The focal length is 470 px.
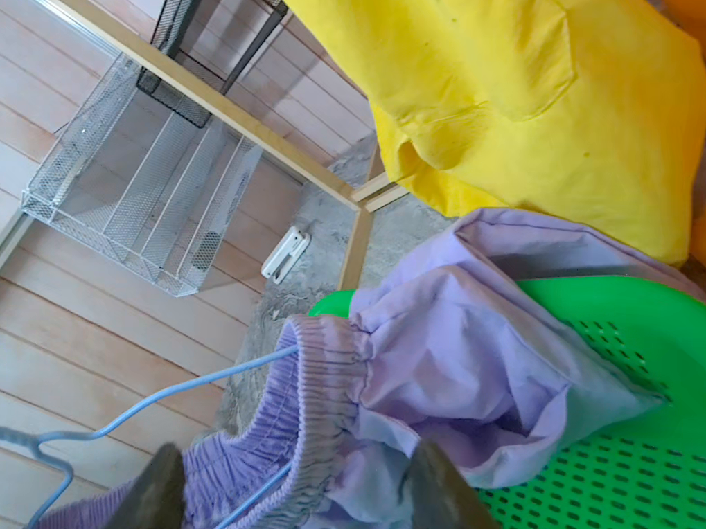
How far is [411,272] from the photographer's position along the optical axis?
1.004ft

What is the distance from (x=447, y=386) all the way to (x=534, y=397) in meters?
0.049

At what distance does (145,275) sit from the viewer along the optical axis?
2.574 ft

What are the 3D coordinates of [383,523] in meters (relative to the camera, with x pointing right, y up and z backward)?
(0.014, -0.129, -0.274)

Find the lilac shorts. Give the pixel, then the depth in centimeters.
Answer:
(455,342), 26.7 centimeters

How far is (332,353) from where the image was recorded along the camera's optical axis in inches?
9.86

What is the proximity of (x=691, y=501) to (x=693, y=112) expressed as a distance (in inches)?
7.32

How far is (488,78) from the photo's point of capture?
8.32 inches

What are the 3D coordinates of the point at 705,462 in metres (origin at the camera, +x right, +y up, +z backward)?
(0.181, -0.093, -0.280)

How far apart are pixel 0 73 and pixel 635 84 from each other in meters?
0.952

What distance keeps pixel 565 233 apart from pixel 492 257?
0.136ft

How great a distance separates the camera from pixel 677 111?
0.764 ft

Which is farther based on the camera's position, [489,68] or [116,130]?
[116,130]

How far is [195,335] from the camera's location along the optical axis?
2.862 ft

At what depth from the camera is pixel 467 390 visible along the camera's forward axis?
27.1 cm

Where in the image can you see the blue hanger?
(201, 381)

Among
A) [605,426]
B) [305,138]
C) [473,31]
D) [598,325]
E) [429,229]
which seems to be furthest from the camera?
[305,138]

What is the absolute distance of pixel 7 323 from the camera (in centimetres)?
70.1
